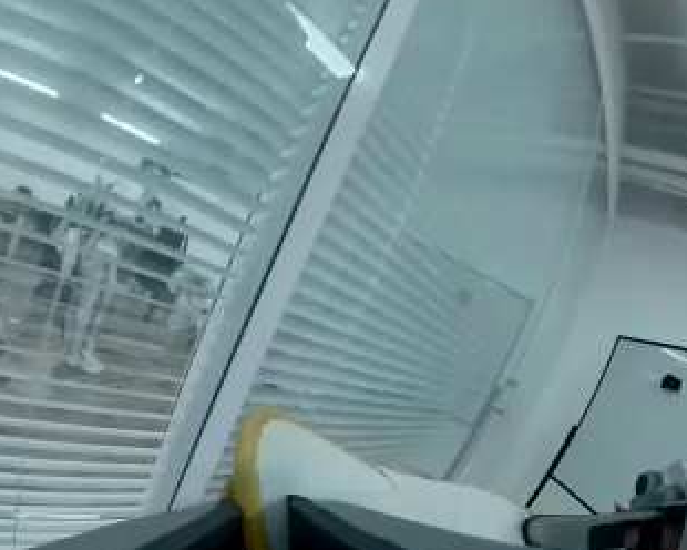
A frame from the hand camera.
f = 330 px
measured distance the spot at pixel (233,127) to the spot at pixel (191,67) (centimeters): 6
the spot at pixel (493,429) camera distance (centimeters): 122
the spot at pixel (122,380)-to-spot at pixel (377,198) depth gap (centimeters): 18
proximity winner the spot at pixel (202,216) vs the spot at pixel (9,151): spot at pixel (9,151)
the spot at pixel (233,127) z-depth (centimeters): 27
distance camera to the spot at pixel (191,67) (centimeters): 23
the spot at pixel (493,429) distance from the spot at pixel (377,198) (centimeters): 118
